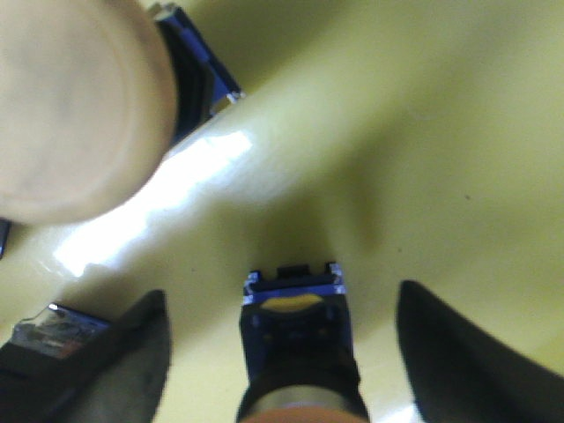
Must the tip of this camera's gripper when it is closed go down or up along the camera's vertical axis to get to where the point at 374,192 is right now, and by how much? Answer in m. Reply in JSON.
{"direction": "up", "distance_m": 0.035}

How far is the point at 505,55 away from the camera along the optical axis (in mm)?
131

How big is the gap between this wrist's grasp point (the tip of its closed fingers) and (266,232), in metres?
0.037

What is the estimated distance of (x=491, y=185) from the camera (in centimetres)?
13.9

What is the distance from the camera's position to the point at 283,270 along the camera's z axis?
148 mm

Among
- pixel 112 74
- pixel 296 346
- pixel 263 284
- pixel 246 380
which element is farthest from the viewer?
pixel 246 380

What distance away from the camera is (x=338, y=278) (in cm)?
13.7

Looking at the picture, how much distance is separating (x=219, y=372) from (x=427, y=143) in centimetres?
10.8

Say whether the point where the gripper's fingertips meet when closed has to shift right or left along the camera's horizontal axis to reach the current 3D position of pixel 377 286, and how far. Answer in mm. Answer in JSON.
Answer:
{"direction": "right", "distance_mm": 31}

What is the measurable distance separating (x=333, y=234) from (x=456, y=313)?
5.6cm

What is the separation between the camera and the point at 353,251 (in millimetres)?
146

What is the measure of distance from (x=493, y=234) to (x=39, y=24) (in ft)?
0.448

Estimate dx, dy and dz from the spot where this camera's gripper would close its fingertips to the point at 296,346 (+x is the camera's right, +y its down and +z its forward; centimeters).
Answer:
(0.1, 0.2, -1.6)

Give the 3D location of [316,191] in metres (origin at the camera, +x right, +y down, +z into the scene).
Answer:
(0.012, -0.003, 0.142)

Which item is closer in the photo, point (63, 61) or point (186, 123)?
point (63, 61)

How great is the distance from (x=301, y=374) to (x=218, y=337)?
0.232 ft

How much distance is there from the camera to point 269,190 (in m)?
0.143

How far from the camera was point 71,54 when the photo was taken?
62 millimetres

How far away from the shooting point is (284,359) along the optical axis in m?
0.099

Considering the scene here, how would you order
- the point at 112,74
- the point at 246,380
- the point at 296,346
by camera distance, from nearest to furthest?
the point at 112,74 < the point at 296,346 < the point at 246,380

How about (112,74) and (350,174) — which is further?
(350,174)

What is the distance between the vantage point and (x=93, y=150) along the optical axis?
0.064 metres

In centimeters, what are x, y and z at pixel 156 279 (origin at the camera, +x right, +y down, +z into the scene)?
(-4.3, 2.7, 15.1)

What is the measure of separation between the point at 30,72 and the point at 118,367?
0.057m

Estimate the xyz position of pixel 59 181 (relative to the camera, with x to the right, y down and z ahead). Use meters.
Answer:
(-0.033, -0.003, 0.065)

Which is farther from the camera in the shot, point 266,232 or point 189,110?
point 266,232
